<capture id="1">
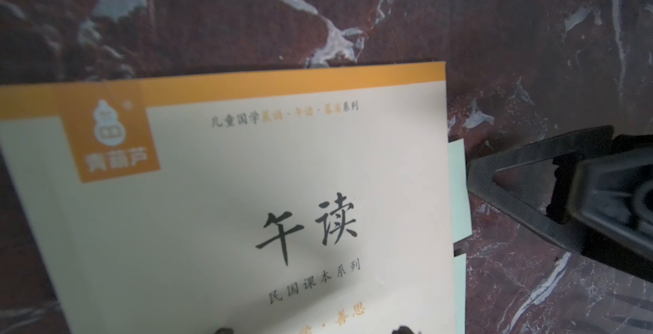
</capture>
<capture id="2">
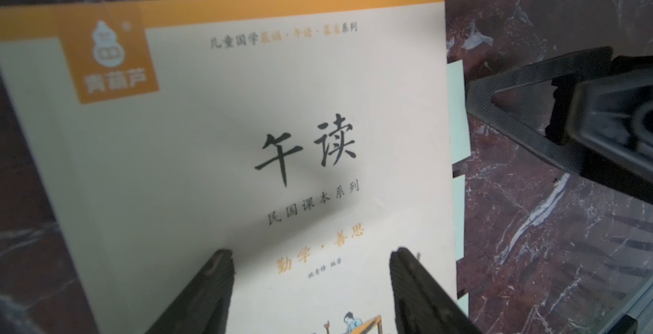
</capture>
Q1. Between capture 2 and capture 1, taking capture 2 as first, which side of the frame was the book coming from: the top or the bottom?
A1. The top

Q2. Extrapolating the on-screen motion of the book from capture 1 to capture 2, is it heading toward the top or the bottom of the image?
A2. The top

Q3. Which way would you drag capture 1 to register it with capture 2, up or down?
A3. Up

